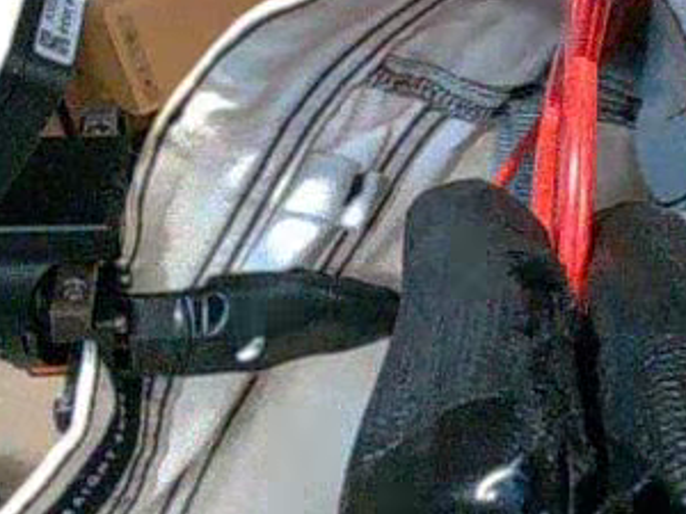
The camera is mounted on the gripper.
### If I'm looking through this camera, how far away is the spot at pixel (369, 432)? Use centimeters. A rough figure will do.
7 centimeters

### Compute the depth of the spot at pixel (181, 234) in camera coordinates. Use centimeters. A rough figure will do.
25 centimeters

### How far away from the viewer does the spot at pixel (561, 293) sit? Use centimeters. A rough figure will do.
7 centimeters

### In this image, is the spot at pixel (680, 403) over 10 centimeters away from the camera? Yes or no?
No

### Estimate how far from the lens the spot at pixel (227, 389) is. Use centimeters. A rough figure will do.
26 centimeters

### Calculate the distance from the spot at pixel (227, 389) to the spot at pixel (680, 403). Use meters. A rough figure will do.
0.20 meters

